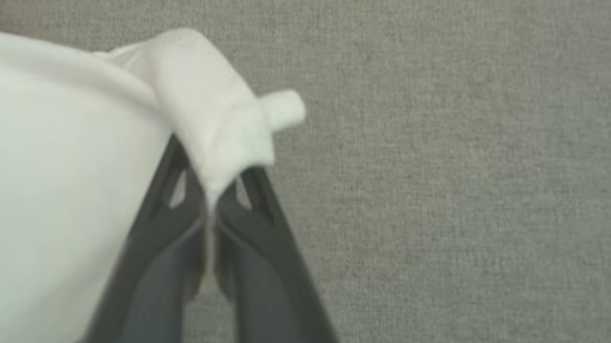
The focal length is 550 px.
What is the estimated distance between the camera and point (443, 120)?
24.6 cm

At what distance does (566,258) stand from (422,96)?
83 millimetres

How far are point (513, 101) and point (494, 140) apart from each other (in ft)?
0.069

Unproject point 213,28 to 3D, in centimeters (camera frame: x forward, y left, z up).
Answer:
(23.7, 4.0, 6.4)

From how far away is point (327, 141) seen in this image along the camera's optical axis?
0.770ft

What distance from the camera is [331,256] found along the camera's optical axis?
0.743 ft

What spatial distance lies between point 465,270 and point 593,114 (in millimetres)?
92

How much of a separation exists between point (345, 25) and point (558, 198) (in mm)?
111

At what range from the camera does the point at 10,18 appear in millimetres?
222

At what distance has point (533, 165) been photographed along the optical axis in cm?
25.0

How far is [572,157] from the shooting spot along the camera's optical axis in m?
0.254

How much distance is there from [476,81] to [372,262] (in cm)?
9.2

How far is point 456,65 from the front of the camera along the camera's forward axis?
254 mm

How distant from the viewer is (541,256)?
242mm

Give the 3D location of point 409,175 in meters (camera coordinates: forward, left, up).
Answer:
(0.238, -0.041, -0.001)

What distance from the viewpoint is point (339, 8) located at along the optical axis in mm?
251

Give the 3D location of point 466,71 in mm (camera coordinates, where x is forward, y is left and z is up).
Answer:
(254, -70, 45)
